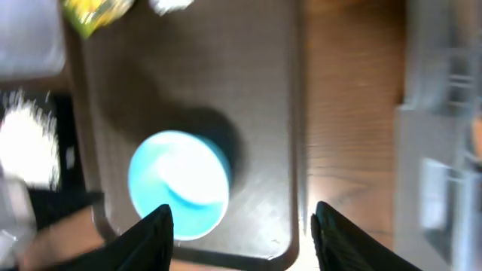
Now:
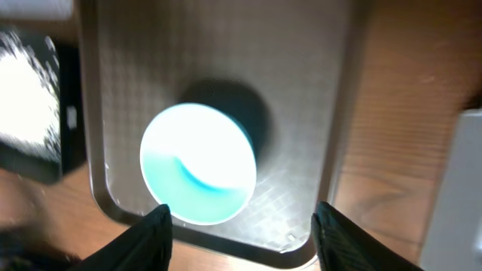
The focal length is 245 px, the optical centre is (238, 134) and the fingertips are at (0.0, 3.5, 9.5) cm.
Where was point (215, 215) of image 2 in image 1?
[201, 229]
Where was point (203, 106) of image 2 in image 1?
[177, 132]
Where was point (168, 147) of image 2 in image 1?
[153, 171]
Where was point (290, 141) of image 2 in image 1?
[258, 153]
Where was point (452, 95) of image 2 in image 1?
[386, 94]
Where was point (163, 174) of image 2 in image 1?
[150, 196]
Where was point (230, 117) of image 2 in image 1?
[202, 138]
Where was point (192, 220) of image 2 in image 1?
[183, 236]
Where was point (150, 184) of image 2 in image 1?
[138, 206]
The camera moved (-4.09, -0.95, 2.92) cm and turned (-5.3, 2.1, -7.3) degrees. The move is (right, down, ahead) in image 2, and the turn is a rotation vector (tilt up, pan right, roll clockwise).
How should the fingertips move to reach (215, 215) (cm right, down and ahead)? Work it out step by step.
In image 1: (201, 229)
Lens distortion: small
Without the rotation = (201, 229) rotated by (5.3, -2.1, 7.3) degrees = (183, 199)
Disparity in x = 183 − 215 = -32 px
Pixels from centre = 183 − 238 = -55 px
Depth = (focal length × move right − pixels from centre × move ahead) / disparity = (245 × (-4.09) − (-55) × 2.92) / (-32) = (-1002.05 − (-160.6)) / (-32) = -841.45 / (-32) = 26.3 cm
Right of the camera = (x − centre x) × depth / focal length = (215 − 238) × 26.3 / 245 = -2.5 cm
Down from the camera = (y − centre y) × depth / focal length = (215 − 134) × 26.3 / 245 = 8.7 cm
Offset = (right, down, depth) − fingertips = (-2.5, 8.7, 26.3) − (0.0, 3.5, 9.5) = (-2.5, 5.2, 16.8) cm
Would the fingertips close on that exact spot? no
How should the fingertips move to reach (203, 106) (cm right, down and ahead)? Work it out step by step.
In image 1: (177, 132)
Lens distortion: small
Without the rotation = (177, 132) rotated by (5.3, -2.1, 7.3) degrees = (169, 101)
Disparity in x = 169 − 203 = -34 px
Pixels from centre = 169 − 238 = -69 px
Depth = (focal length × move right − pixels from centre × move ahead) / disparity = (245 × (-4.09) − (-69) × 2.92) / (-34) = (-1002.05 − (-201.48)) / (-34) = -800.57 / (-34) = 23.5 cm
Right of the camera = (x − centre x) × depth / focal length = (203 − 238) × 23.5 / 245 = -3.4 cm
Down from the camera = (y − centre y) × depth / focal length = (106 − 134) × 23.5 / 245 = -2.7 cm
Offset = (right, down, depth) − fingertips = (-3.4, -2.7, 23.5) − (0.0, 3.5, 9.5) = (-3.4, -6.2, 14.0) cm
Would the fingertips close on that exact spot? no
